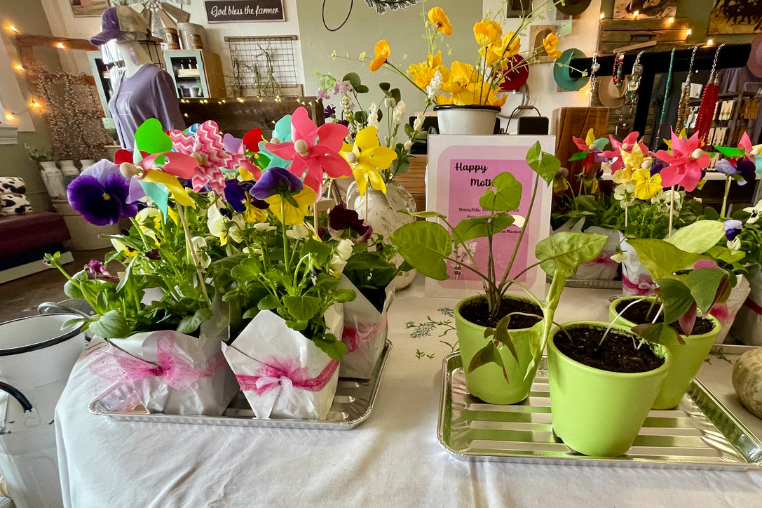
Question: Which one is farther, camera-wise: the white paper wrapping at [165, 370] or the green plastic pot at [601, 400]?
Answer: the white paper wrapping

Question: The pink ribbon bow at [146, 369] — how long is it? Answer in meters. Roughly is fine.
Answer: 0.13 m

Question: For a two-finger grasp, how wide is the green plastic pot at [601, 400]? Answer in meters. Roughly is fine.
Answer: 0.12 m

